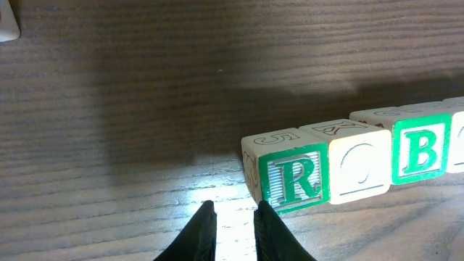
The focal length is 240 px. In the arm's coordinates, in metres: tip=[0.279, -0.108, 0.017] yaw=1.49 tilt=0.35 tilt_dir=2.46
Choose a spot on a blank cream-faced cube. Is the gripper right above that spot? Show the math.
Blank cream-faced cube: pixel (436, 107)
Spot straight below the gripper: (220, 186)
Gap right in the image: about 0.108 m
Gap up in the image: about 0.042 m
Image right, in the arm's axes = (cos(yaw), sin(yaw)) = (cos(1.49), sin(1.49)) = (0.081, 0.997)
Image up, in the arm's axes = (-sin(yaw), cos(yaw)) = (-0.997, 0.081)
Move = gap right * image right + gap up * image up = 0.108 * (0.081, 0.997) + 0.042 * (-0.997, 0.081) = (-0.033, 0.111) m
Goal = tip + move = (0.279, -0.108) + (-0.033, 0.111) = (0.246, 0.003) m
Distance to move = sqrt((-0.033)^2 + 0.111^2) = 0.116 m
Lined up (within 0.02 m)? 0.116 >= 0.02, so no
